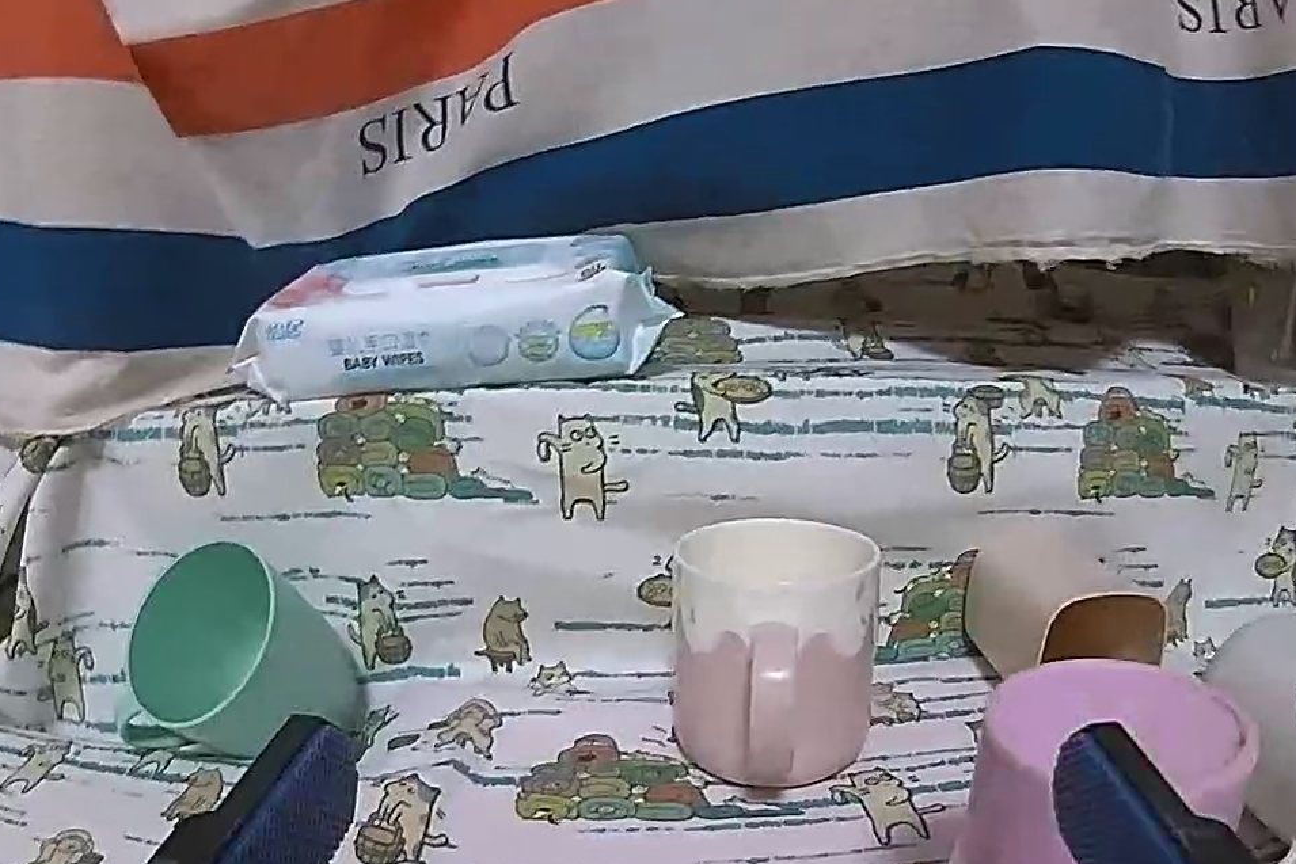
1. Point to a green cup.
(230, 650)
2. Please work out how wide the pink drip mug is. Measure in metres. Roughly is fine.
about 0.08 m
